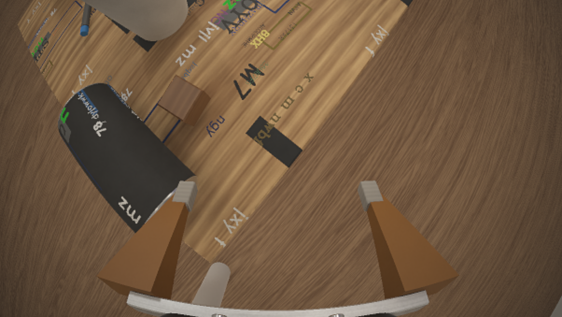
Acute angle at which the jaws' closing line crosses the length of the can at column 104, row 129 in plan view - 41°
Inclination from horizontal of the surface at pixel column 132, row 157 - 34°
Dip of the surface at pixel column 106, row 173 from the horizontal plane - 4°
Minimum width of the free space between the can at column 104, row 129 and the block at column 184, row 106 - 1.8 centimeters
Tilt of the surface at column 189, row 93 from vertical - 90°
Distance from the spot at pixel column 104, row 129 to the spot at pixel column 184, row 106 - 6.4 centimeters
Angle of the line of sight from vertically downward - 3°
